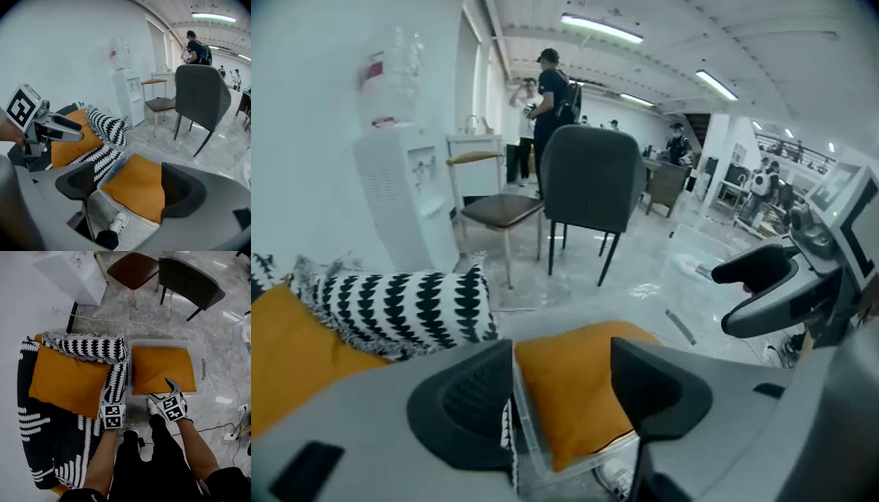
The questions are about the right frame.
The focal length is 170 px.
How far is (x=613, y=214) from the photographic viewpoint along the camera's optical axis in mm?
737

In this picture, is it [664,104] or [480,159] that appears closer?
[480,159]

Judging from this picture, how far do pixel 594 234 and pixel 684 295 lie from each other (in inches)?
37.24

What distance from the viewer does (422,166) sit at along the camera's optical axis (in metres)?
0.638

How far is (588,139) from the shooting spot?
0.543 metres

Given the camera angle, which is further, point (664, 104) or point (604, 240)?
point (664, 104)

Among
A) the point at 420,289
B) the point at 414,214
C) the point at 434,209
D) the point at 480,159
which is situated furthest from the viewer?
the point at 480,159

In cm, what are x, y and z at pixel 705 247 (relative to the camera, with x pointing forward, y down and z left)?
(125.2, -3.2, -117.4)

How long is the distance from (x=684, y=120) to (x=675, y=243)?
6192 millimetres

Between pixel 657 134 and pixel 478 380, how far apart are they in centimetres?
696.2

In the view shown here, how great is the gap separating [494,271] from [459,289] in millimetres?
906

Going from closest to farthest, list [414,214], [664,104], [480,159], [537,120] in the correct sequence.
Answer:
[414,214] < [480,159] < [537,120] < [664,104]

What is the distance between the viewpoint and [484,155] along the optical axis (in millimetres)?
916

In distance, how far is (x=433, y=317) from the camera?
230mm

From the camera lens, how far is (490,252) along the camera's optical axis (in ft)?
4.154

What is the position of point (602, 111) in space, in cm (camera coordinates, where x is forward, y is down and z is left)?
(476.6, -449.4, -120.7)

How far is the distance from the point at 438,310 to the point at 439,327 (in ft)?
0.118

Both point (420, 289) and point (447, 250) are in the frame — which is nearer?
point (420, 289)

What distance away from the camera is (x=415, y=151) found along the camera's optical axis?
1.856 feet

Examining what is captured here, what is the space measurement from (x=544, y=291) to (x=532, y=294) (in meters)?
0.073

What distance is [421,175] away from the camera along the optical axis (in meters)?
0.646

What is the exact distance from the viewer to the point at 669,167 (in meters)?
2.157

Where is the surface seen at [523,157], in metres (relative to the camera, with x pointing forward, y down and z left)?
(2.901, -1.692, 0.744)
